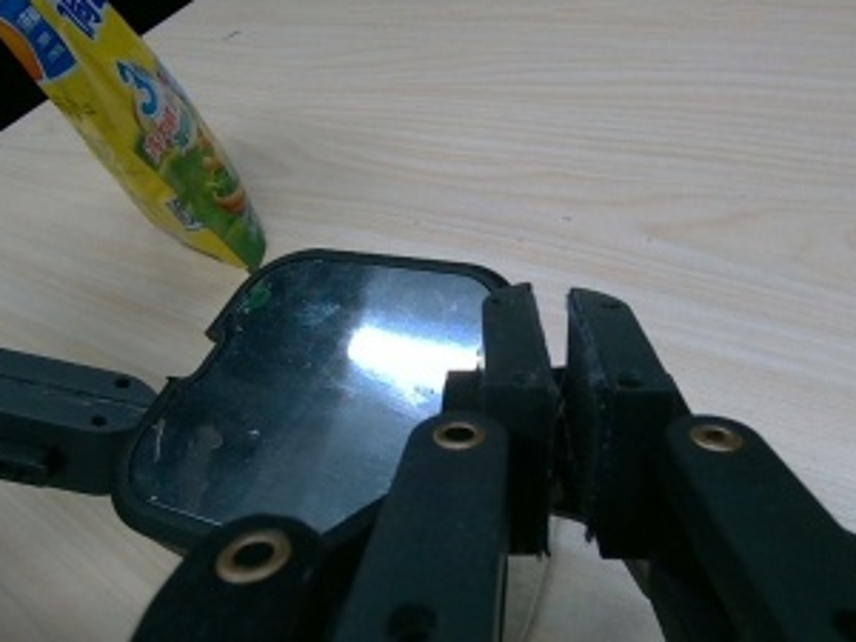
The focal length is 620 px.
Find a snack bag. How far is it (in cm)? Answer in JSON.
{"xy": [89, 64], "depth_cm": 22.2}
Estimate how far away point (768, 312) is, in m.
0.22
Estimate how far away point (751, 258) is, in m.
0.24
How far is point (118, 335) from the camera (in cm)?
28.7
